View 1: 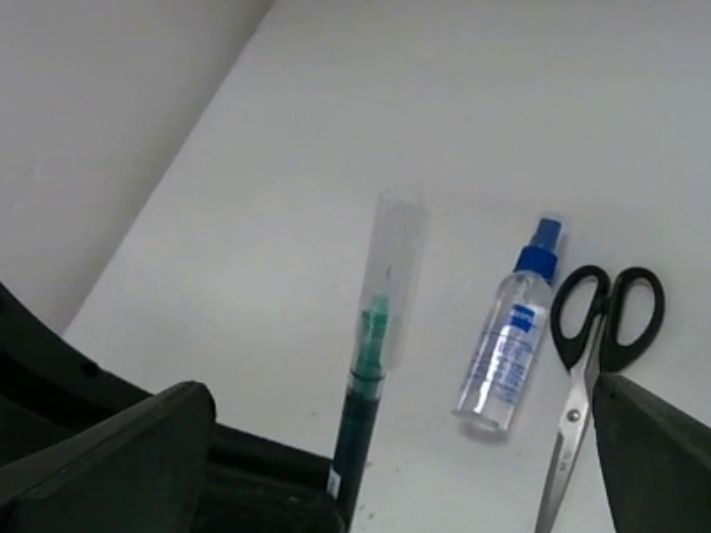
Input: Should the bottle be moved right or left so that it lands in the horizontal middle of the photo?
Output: Left
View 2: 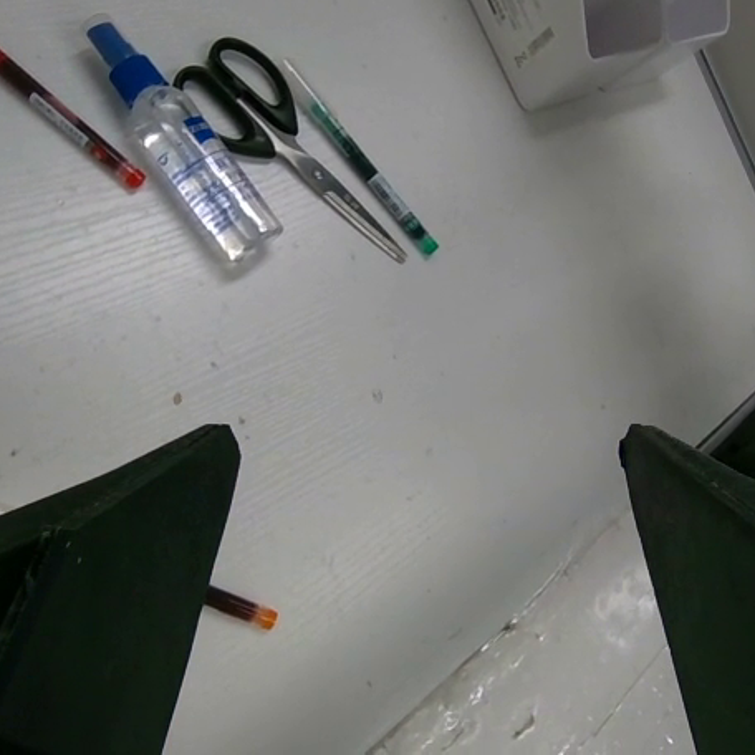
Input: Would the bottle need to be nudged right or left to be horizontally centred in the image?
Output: Right
